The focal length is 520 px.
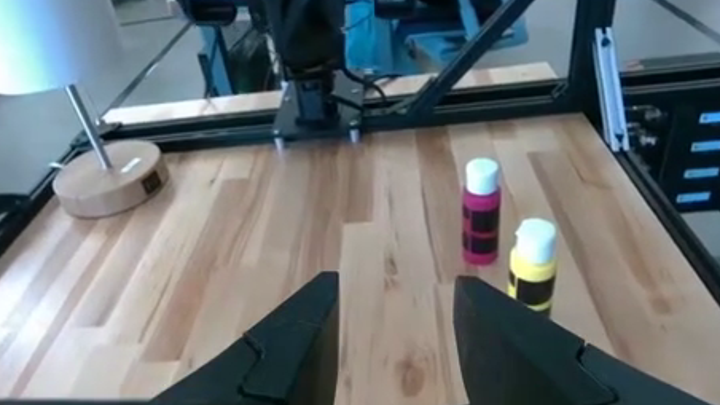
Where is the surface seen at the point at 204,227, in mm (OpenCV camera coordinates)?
(-180, 29, 593)

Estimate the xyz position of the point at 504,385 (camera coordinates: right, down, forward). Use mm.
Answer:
(22, 28, 79)

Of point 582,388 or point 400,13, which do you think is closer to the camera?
point 582,388

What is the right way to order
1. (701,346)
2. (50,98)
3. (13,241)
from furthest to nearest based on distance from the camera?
(50,98)
(13,241)
(701,346)

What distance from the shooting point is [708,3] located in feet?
10.30

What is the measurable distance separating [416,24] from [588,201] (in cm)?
151.1

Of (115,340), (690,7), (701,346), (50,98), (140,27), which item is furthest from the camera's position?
(140,27)

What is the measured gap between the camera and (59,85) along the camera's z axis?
1.775 ft

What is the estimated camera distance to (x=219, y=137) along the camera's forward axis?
0.74 m

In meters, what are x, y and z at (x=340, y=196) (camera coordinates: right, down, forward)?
(-0.024, -0.006, 0.608)

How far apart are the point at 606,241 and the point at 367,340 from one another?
248 mm

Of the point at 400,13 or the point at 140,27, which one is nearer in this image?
the point at 400,13

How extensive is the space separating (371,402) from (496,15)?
0.49 metres

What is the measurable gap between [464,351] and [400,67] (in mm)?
1769

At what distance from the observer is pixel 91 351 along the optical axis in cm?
45.5

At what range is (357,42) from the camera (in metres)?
1.77

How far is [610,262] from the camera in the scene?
18.41 inches

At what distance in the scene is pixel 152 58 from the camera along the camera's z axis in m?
3.71

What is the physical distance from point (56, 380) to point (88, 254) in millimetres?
179

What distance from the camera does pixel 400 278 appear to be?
48.4cm

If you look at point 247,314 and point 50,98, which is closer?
point 247,314

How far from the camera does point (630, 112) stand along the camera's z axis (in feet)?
2.29

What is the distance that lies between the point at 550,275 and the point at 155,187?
1.647ft
